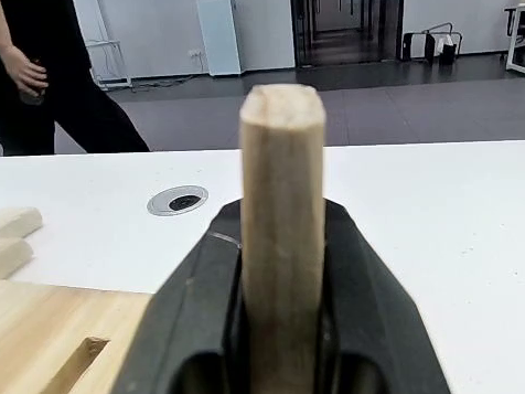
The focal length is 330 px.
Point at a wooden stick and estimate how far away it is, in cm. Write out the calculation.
Location: (299, 244)
Endpoints: (243, 256), (323, 256)
Apparent span = 323 - 243 = 80 px
True span ≈ 1.4 cm
Depth = focal length · true span / apparent span = 330 · 1.4 / 80 = 5.8 cm
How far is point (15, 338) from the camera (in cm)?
13.7
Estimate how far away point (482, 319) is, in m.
0.169
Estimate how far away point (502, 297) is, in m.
0.180
